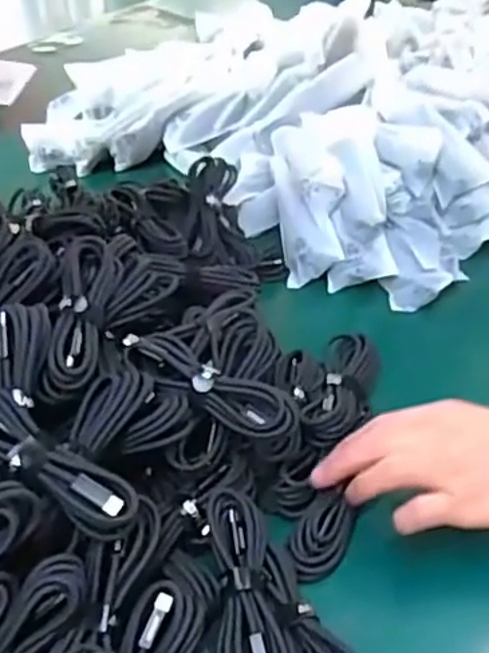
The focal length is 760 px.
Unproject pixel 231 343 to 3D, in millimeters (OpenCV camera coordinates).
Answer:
(-9, 11, 492)

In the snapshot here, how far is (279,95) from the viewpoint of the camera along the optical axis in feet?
2.813

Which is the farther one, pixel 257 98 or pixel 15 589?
pixel 257 98

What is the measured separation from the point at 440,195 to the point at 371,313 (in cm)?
13.3

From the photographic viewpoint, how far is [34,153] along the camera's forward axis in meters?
0.839

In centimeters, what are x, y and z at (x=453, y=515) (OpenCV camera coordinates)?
(11.7, 10.5, 41.4)

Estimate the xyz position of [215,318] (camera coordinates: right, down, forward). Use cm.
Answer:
(-2.0, -0.5, 51.3)

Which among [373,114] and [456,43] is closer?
[373,114]

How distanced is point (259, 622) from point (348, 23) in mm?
725

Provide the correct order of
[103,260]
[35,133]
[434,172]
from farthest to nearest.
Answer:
[35,133] > [434,172] > [103,260]

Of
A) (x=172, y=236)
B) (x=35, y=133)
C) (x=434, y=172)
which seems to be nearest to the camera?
(x=172, y=236)

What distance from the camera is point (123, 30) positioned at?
114.1 centimetres

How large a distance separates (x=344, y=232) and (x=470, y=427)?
286 mm

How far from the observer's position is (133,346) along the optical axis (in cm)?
45.7

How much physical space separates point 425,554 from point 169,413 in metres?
0.180

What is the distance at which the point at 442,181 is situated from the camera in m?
0.707

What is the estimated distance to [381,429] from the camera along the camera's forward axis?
0.457 m

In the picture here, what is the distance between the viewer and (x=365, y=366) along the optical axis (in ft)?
1.798

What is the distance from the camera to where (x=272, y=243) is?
0.724m

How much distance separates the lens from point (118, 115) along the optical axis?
84.0 centimetres

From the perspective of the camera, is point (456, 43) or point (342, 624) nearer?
point (342, 624)

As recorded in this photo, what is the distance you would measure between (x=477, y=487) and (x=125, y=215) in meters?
0.375

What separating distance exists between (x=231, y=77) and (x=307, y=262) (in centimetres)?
30.6
